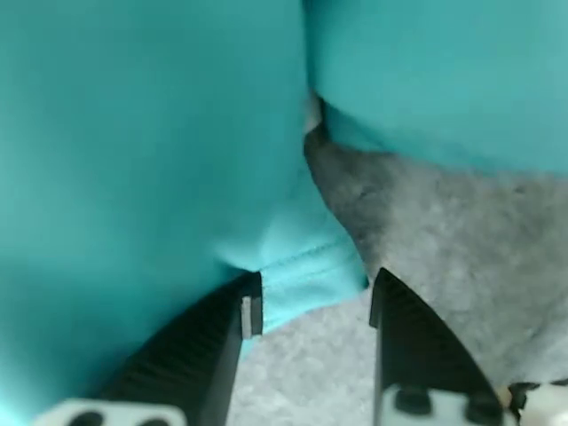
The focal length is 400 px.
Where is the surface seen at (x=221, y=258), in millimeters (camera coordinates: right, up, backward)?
(-17, -12, -110)

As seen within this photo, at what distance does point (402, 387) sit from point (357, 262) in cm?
4.5

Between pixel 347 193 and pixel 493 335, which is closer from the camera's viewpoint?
pixel 347 193

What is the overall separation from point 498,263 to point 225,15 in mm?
116

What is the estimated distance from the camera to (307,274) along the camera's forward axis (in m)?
0.115

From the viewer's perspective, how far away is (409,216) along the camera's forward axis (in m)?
0.120

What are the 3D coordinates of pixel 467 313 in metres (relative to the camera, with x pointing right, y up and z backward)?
(0.067, -0.036, -0.147)

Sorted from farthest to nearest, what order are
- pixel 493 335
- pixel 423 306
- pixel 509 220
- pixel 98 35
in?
pixel 493 335
pixel 509 220
pixel 423 306
pixel 98 35

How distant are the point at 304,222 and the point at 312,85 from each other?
1.38 inches

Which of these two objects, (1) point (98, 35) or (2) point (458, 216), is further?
(2) point (458, 216)

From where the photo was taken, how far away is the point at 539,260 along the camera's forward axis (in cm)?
14.0

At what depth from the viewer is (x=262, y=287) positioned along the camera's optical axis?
11.6cm

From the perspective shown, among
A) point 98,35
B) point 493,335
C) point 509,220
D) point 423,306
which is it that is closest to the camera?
point 98,35

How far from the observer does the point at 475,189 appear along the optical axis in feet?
0.391

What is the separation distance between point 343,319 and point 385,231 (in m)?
0.036

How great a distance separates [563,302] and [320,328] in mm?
96

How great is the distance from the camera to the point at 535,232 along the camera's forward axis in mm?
132

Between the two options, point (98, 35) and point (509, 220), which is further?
point (509, 220)

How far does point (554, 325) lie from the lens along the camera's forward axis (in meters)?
0.160

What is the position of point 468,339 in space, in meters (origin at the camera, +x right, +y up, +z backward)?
(0.071, -0.048, -0.153)

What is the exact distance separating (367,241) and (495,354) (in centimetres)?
8.5

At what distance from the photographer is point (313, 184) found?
0.109 metres

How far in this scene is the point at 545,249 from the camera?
0.450ft
